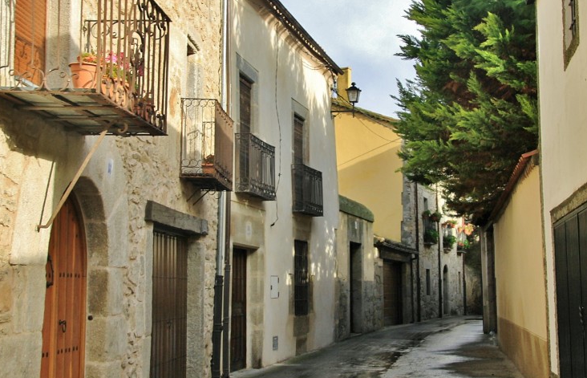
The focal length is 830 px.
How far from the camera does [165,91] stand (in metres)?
6.83

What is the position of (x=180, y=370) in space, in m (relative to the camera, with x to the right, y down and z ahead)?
(-1.36, 2.19, 10.17)

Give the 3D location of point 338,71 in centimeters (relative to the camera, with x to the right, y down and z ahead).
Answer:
(106, -281, 1967)

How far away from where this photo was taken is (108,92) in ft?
17.7

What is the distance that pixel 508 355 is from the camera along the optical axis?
14334mm

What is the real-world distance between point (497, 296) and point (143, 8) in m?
13.0

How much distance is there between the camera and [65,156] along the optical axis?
6.08m

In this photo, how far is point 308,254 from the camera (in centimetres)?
1690

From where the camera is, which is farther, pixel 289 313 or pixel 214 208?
pixel 289 313

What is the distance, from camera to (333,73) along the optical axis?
1968cm

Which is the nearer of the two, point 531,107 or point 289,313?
point 531,107

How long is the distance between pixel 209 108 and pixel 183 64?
89 centimetres

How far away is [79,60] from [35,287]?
5.12 ft

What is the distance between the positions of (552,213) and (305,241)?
354 inches

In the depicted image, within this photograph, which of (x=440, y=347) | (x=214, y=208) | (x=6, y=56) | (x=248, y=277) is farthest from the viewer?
(x=440, y=347)

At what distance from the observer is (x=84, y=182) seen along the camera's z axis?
22.2ft

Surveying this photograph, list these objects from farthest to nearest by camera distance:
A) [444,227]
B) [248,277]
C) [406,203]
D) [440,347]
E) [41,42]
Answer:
[444,227]
[406,203]
[440,347]
[248,277]
[41,42]

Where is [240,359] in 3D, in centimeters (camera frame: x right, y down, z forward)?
(-82, 265, 1306)

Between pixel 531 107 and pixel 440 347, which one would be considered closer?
pixel 531 107

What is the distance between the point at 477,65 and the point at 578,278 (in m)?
6.55

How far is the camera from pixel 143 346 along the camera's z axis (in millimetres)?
8242

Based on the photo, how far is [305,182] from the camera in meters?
16.4

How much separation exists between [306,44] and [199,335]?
27.4ft
